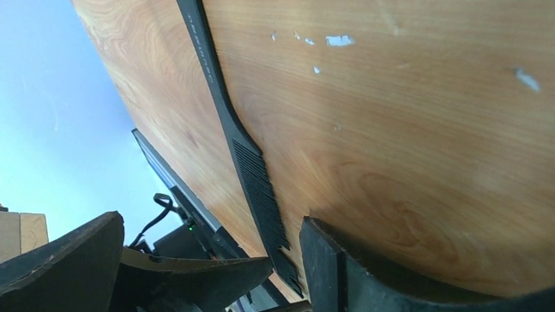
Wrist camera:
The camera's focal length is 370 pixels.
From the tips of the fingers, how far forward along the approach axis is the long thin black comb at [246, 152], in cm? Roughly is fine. Around 4 centimetres
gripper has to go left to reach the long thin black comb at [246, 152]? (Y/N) N
